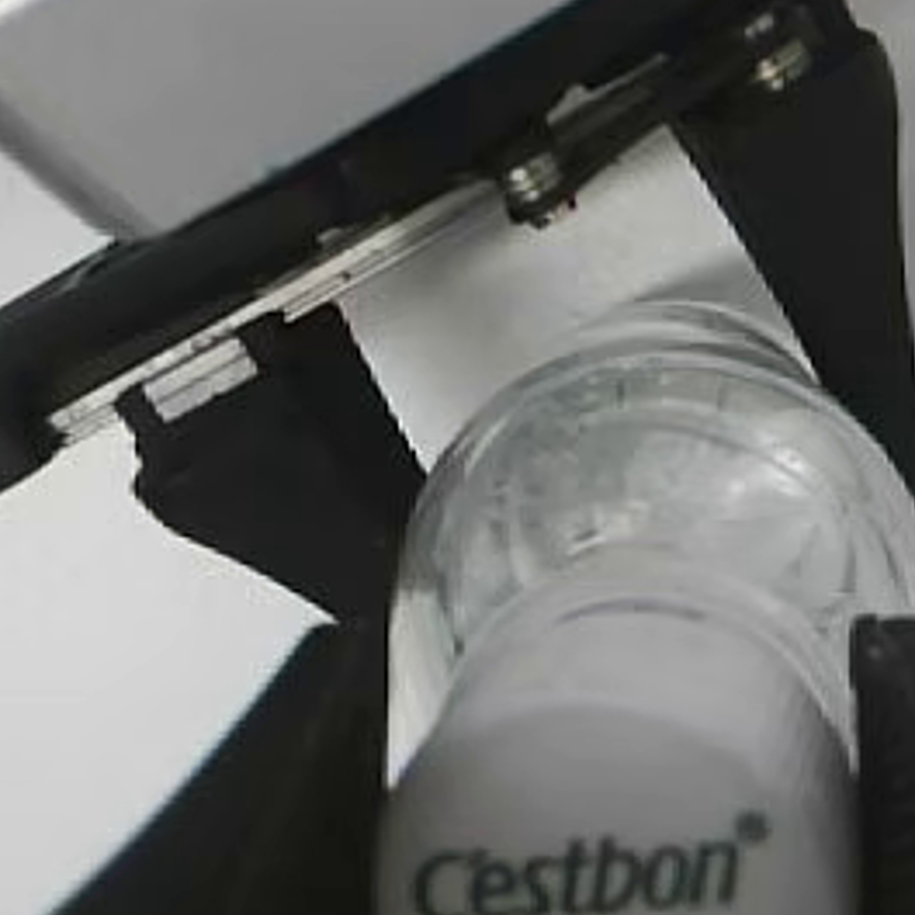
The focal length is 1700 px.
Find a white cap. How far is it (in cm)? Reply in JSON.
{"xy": [622, 830], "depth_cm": 10.2}
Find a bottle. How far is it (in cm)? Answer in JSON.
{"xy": [559, 660], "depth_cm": 10.7}
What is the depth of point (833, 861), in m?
0.104
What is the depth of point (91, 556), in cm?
29.2
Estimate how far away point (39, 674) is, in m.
0.295
